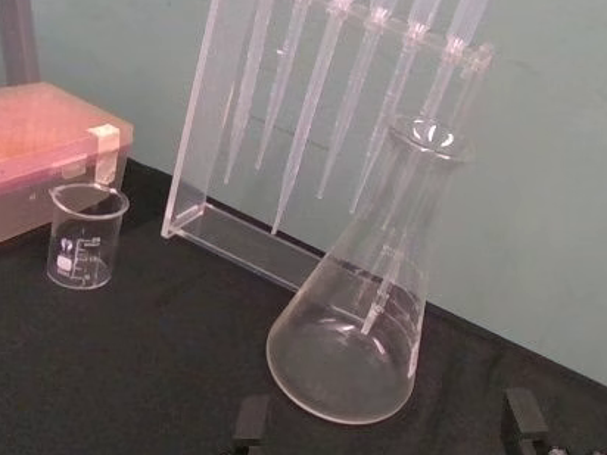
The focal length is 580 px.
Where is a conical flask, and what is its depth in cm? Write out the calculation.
Location: (342, 346)
Edges: (326, 419), (398, 118)
Apparent size = sqrt((398 - 326)^2 + (419 - 118)^2) = 309 px
Physical size ≈ 15.7 cm
Distance = focal length * physical size / apparent size = 580 * 15.7 / 309 = 29.5 cm
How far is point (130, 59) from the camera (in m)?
0.749
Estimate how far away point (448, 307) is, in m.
0.711
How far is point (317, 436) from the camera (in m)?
0.288
